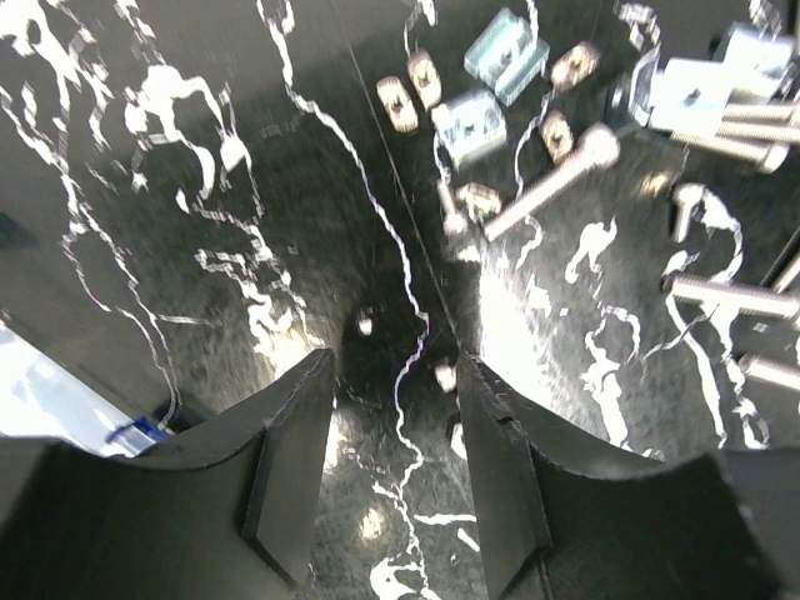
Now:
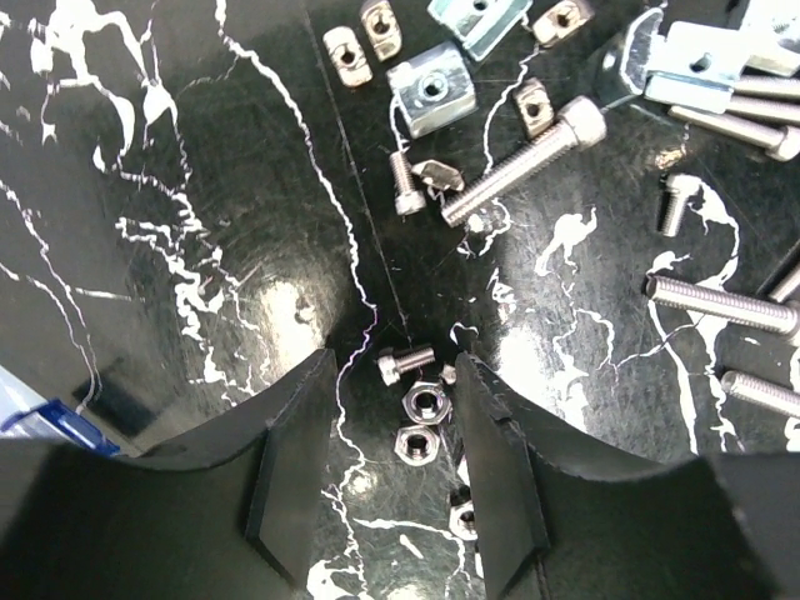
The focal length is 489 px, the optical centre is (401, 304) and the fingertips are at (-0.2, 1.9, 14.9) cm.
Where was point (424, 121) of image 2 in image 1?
[464, 155]
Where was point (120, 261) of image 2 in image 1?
[200, 289]
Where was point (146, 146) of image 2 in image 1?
[225, 190]
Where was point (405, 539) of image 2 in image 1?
[462, 532]
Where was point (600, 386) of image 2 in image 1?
[630, 377]
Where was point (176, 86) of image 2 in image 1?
[251, 139]
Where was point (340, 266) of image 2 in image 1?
[395, 283]
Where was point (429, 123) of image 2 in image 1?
[468, 156]
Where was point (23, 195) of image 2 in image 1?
[115, 236]
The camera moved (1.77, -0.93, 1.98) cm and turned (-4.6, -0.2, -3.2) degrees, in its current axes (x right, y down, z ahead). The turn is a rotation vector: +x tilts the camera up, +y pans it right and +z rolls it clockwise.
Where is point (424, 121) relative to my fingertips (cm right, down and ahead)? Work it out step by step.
Match in image 1: (464, 155)
Lens distortion: small
With the camera's turn undone = (464, 155) rotated by (4.6, 0.2, 3.2) degrees = (477, 115)
Disparity in x = 477 - 424 = 53 px
Pixels from centre = 477 - 401 = 76 px
Depth = (focal length * move right - pixels from centre * move ahead) / disparity = (489 * 1.77 - 76 * 1.98) / 53 = (865.53 - 150.48) / 53 = 715.05 / 53 = 13.5 cm
Right of the camera = (x - centre x) * depth / focal length = (424 - 401) * 13.5 / 489 = 0.6 cm
Down from the camera = (y - centre y) * depth / focal length = (121 - 304) * 13.5 / 489 = -5.1 cm
Offset = (right, down, depth) - fingertips = (0.6, -5.1, 13.5) - (-0.2, 1.9, 14.9) = (0.8, -7.0, -1.4) cm
If I closed now, would that point be between the fingertips? no
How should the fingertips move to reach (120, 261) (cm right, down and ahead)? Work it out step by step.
Match in image 1: (200, 289)
Lens distortion: small
With the camera's turn undone = (200, 289) rotated by (4.6, 0.2, 3.2) degrees = (203, 238)
Disparity in x = 203 - 120 = 83 px
Pixels from centre = 203 - 401 = -198 px
Depth = (focal length * move right - pixels from centre * move ahead) / disparity = (489 * 1.77 - (-198) * 1.98) / 83 = (865.53 - (-392.04)) / 83 = 1257.57 / 83 = 15.2 cm
Right of the camera = (x - centre x) * depth / focal length = (120 - 401) * 15.2 / 489 = -8.7 cm
Down from the camera = (y - centre y) * depth / focal length = (261 - 304) * 15.2 / 489 = -1.3 cm
Offset = (right, down, depth) - fingertips = (-8.7, -1.3, 15.2) - (-0.2, 1.9, 14.9) = (-8.5, -3.2, 0.3) cm
If I closed now, would that point be between the fingertips? no
